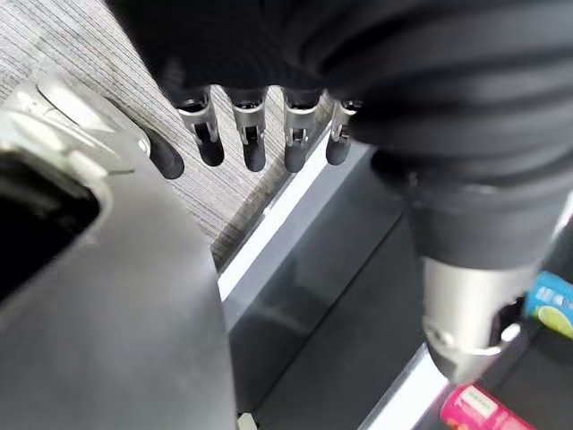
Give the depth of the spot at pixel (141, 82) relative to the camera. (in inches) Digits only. 20.0
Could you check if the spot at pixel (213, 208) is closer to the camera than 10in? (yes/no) no
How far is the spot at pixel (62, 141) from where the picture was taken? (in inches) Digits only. 4.4
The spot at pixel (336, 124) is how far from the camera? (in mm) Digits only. 156
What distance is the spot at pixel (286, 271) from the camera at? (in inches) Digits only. 23.1
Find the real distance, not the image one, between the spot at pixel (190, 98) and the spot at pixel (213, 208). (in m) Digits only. 0.508
